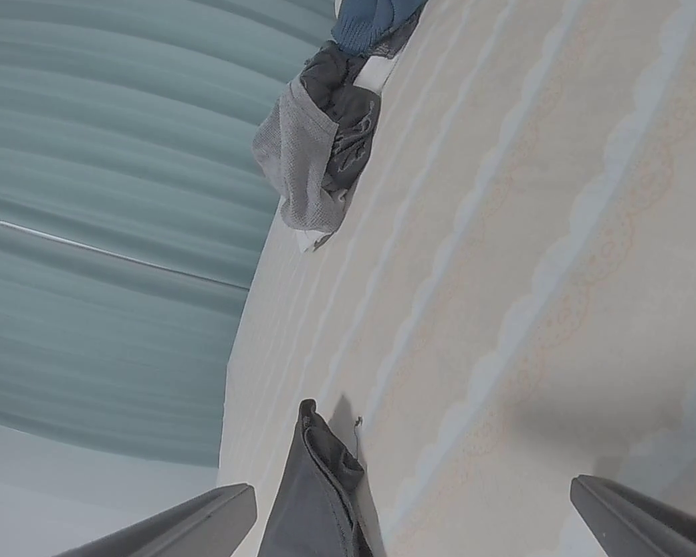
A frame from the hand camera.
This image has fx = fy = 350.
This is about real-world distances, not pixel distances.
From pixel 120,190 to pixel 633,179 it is 183 cm.
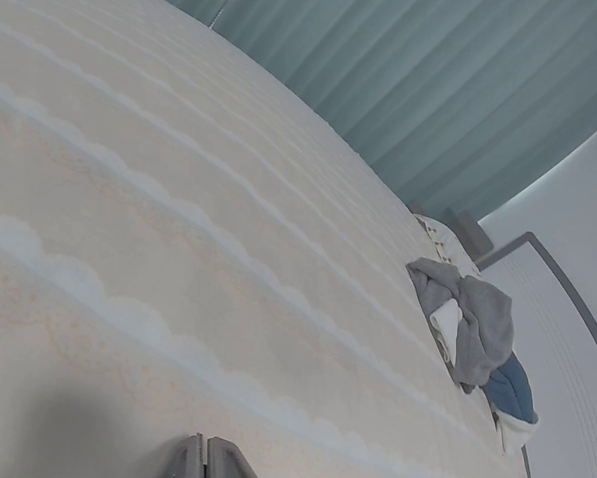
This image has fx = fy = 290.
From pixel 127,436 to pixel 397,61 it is 156 cm.
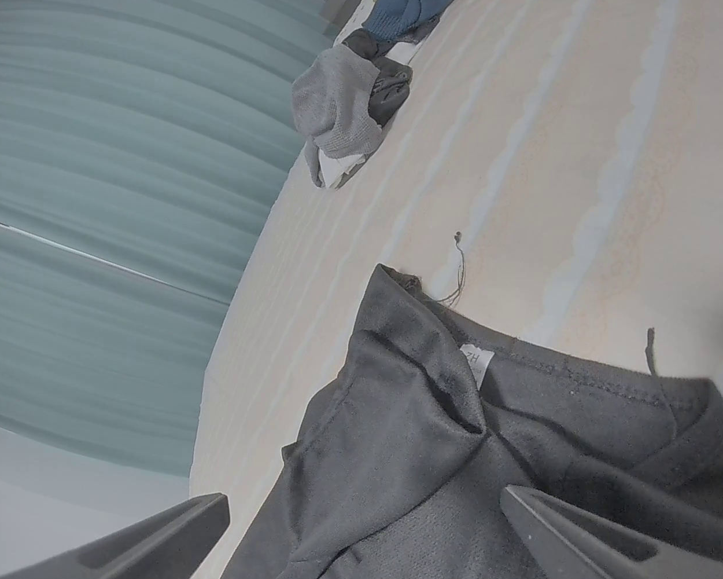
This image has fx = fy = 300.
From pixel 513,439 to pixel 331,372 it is 18 cm.
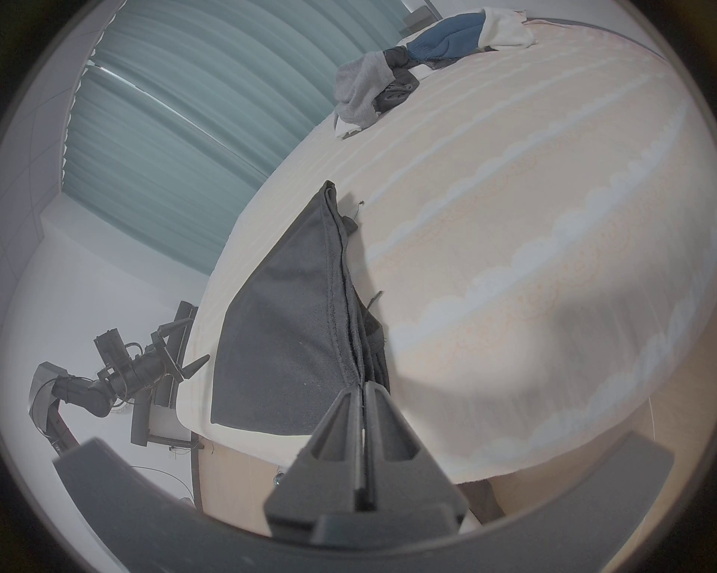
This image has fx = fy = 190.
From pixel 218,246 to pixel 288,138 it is 140 cm.
